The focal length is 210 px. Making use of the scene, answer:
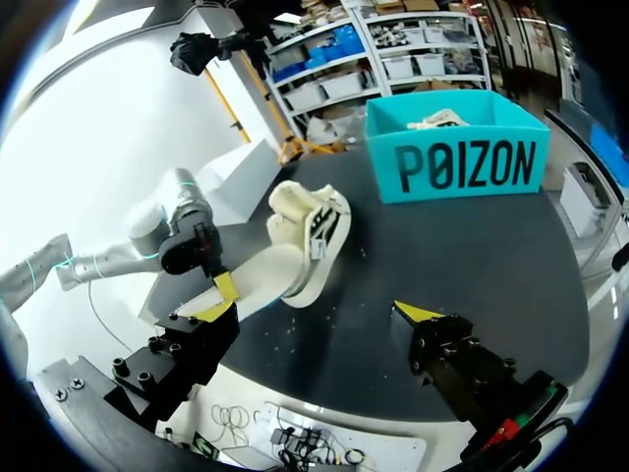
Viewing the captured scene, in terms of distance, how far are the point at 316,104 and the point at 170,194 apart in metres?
2.181

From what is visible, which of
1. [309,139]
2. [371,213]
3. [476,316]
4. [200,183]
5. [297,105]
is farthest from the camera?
[309,139]

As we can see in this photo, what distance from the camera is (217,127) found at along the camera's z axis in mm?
1798

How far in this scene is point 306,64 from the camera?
1.672m

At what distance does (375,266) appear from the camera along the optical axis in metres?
0.335

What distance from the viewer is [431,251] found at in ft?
1.009

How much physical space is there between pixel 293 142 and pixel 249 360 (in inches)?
94.06

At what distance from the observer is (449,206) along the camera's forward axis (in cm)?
34.7

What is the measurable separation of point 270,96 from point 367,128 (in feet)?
7.379

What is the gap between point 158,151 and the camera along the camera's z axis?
1290 mm

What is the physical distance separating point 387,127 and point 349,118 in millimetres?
1884

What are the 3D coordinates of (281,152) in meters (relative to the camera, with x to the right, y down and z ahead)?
(-0.421, -0.988, 2.400)

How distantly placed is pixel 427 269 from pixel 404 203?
16.4 cm

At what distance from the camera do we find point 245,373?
28.7 cm

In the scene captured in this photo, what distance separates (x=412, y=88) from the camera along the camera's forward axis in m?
1.642

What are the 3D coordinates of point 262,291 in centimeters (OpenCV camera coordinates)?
(-7.2, 7.9, 26.9)

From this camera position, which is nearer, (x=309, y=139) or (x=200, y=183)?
(x=200, y=183)

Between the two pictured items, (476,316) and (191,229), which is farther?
(191,229)

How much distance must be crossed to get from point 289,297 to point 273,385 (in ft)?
0.501

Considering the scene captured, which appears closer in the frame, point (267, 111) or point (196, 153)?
point (196, 153)

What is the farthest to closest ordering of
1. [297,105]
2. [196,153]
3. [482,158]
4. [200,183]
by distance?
[297,105] > [196,153] > [200,183] > [482,158]

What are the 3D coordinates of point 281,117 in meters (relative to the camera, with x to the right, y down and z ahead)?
(-0.423, -1.428, 2.259)

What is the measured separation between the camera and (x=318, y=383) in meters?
0.240
